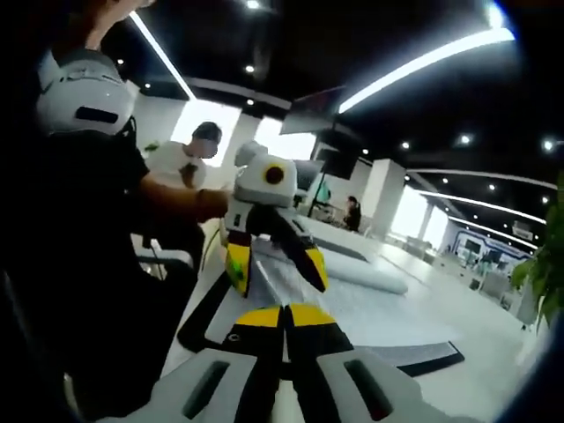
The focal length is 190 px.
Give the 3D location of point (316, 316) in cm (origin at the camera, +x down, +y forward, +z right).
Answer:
(5.4, 9.3, 1.8)

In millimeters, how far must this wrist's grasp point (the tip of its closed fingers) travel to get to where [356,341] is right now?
88

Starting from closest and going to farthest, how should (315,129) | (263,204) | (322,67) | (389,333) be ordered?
(389,333)
(263,204)
(315,129)
(322,67)

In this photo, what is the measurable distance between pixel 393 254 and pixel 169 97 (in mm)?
5938

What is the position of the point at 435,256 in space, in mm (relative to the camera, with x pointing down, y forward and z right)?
(615, 2279, 2467)

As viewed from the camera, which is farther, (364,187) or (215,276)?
(364,187)

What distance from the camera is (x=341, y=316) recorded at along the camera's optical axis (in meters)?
0.185

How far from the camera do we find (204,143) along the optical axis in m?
1.040

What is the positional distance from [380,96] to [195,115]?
14.289ft

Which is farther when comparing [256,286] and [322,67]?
[322,67]

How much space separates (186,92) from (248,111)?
1757mm

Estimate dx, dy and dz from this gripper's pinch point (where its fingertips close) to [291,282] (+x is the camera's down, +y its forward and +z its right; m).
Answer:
(0.028, 0.110, -0.002)

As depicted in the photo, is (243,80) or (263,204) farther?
(243,80)

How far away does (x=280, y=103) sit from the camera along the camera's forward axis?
361.9 cm

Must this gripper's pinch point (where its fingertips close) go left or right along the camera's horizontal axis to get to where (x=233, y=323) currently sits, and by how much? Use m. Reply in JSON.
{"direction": "left", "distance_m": 0.052}

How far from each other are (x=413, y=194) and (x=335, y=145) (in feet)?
9.043

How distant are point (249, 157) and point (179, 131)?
5.163m

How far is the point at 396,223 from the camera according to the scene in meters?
4.563

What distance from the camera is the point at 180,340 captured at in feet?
0.296

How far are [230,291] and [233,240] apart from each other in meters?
0.052

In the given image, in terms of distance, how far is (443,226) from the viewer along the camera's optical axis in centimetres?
466.5

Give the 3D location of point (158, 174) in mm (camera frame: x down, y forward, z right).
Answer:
(-290, 1005, -827)

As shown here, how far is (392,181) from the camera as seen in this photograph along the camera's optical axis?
13.516ft

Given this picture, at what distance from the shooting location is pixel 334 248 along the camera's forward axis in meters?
0.533

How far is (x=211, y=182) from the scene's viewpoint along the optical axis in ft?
14.645

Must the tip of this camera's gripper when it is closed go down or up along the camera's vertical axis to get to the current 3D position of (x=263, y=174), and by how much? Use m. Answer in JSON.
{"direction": "up", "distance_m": 0.110}

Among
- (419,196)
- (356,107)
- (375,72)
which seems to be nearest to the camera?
(375,72)
